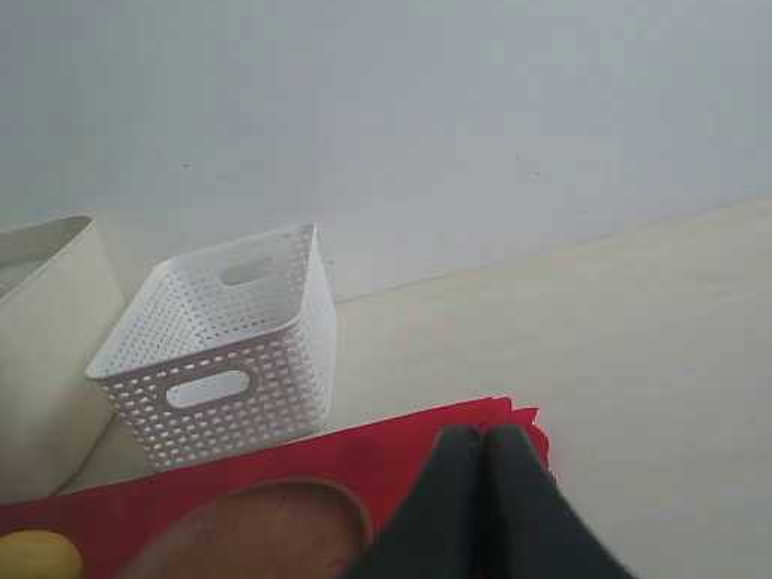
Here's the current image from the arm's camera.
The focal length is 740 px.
### If this photo were flipped top to bottom, which half would the lemon appear in, right or left?
(1) left
(2) right
1

### Sideways bump of the lemon with the gripper: leading edge is right or left, camera view?
(1) left
(2) right
1

